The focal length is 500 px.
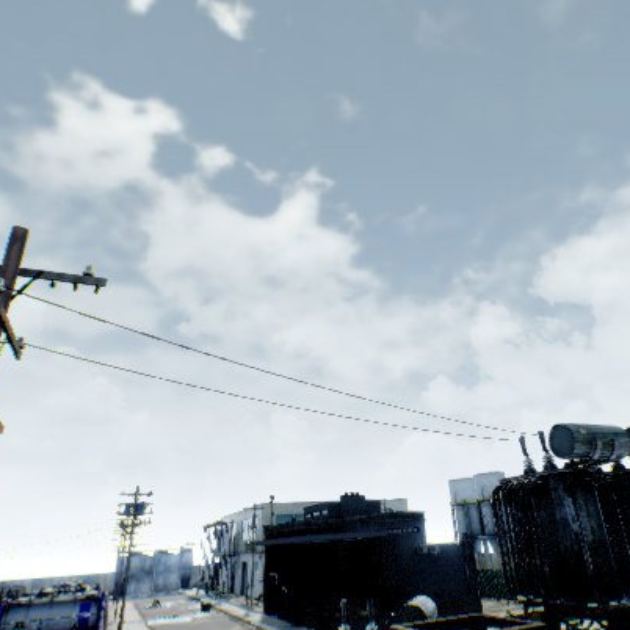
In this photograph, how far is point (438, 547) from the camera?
36883mm

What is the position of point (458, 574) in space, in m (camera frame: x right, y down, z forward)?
(10.86, 19.26, 37.07)

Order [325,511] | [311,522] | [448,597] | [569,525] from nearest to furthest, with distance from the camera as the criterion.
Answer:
[569,525], [448,597], [311,522], [325,511]

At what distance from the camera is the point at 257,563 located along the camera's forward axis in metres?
60.8

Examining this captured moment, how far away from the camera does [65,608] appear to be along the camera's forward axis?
40720mm

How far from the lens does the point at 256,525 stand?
2470 inches

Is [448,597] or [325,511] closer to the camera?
[448,597]

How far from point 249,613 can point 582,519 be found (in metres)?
44.5

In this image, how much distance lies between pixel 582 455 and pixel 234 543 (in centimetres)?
6605

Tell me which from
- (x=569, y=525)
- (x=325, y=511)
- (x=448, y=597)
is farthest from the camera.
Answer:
(x=325, y=511)

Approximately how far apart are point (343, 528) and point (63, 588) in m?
28.8

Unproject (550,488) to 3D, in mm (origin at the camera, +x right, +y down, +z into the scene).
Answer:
(5757, 4197, 11803)

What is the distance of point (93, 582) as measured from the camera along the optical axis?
3241 inches

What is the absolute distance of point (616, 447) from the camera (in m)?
11.1

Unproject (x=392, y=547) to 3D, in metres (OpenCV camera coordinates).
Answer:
(5.81, 16.74, 36.26)

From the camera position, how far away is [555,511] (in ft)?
38.1

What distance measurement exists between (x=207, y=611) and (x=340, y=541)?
27.1 meters

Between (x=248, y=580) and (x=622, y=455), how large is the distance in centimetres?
6127

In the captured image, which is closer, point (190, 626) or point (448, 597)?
point (448, 597)

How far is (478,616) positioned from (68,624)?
3962cm

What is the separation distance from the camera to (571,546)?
36.4 ft

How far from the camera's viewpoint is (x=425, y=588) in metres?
35.9
